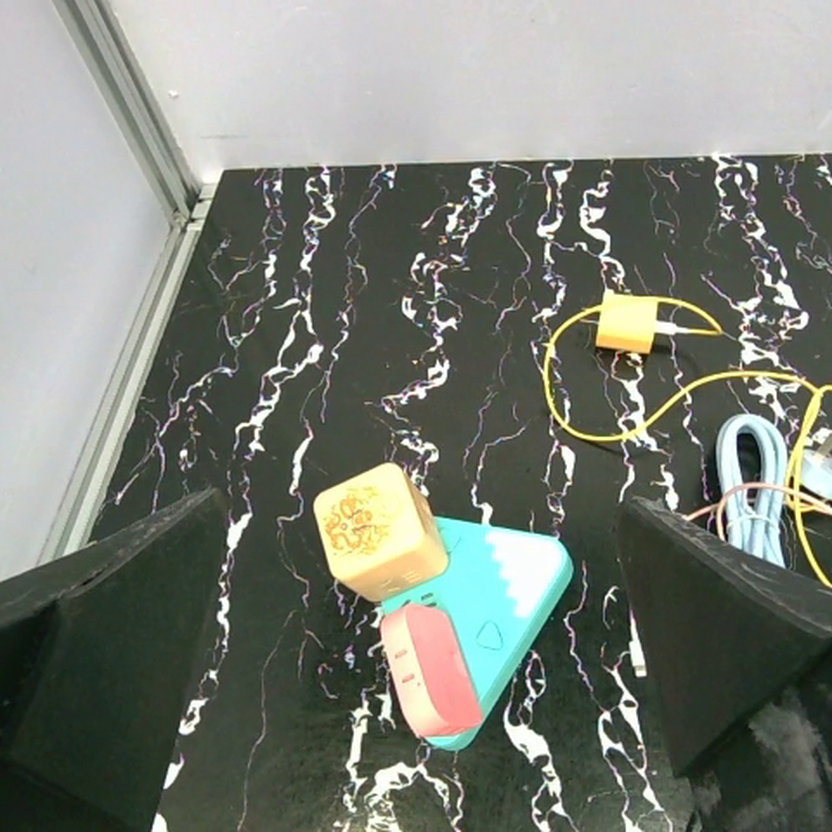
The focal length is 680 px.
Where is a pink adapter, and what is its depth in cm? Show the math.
Position in the image: (439, 702)
Edges: (409, 603), (448, 734)
Size in pixels = sqrt((448 - 409)^2 + (734 - 603)^2) = 137 px
Real size ≈ 6.6 cm
Distance from the camera = focal length * real size / size in pixels = 680 * 6.6 / 137 = 32.8 cm
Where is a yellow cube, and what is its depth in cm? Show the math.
Position in the image: (378, 527)
Edges: (353, 479), (403, 590)
Size in pixels = sqrt((403 - 353)^2 + (590 - 479)^2) = 122 px
Real size ≈ 7.2 cm
Distance from the camera = focal length * real size / size in pixels = 680 * 7.2 / 122 = 40.1 cm
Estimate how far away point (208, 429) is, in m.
0.53
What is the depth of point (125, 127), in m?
0.63
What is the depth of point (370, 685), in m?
0.42
